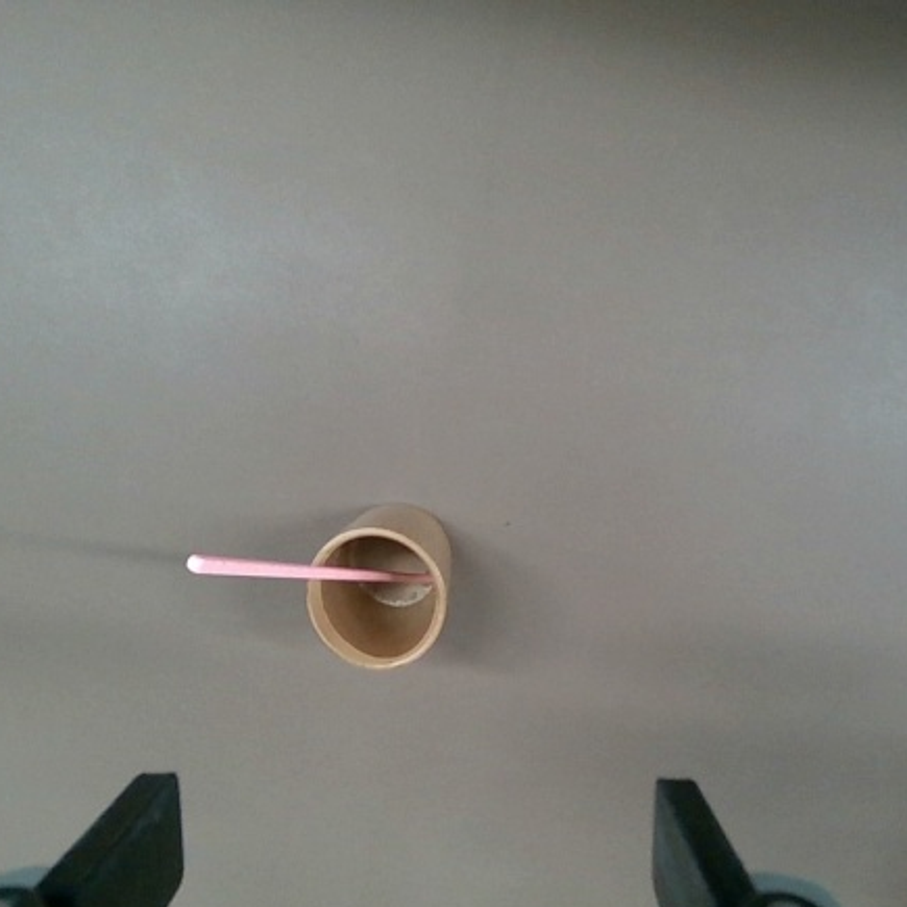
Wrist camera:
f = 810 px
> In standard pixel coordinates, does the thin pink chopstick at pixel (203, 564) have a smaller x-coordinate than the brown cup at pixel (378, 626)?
yes
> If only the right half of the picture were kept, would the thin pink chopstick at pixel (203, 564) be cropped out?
yes
